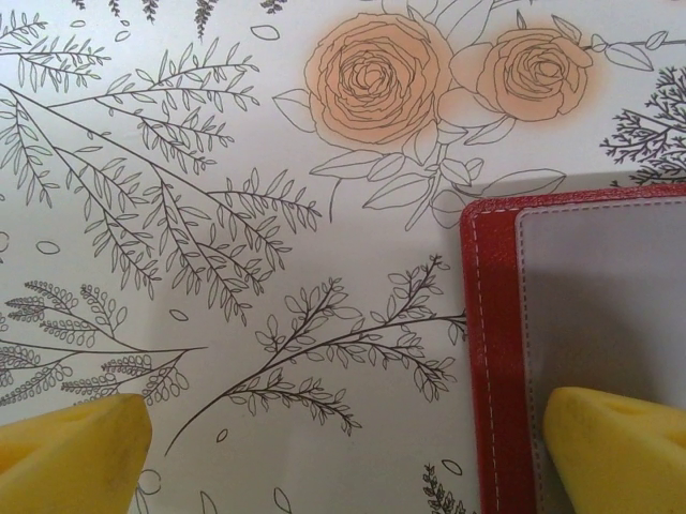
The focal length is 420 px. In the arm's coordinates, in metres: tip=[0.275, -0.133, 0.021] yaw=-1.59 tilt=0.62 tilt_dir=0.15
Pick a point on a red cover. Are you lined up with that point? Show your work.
Red cover: pixel (487, 225)
Spot straight below the gripper: (359, 401)
Error right in the picture: about 0.031 m
Error up in the picture: about 0.042 m
Picture right, in the arm's axes = (cos(yaw), sin(yaw)) = (cos(-1.59), sin(-1.59)) = (-0.019, -1.000)
Picture up, in the arm's axes = (-sin(yaw), cos(yaw)) = (1.000, -0.019)
Move = error right * picture right + error up * picture up = 0.031 * (-0.019, -1.000) + 0.042 * (1.000, -0.019) = (0.041, -0.032) m
Goal = tip + move = (0.275, -0.133) + (0.041, -0.032) = (0.316, -0.165) m
Distance to move = sqrt(0.041^2 + (-0.032)^2) = 0.052 m
Lined up (within 0.02 m)? 0.052 >= 0.02, so no
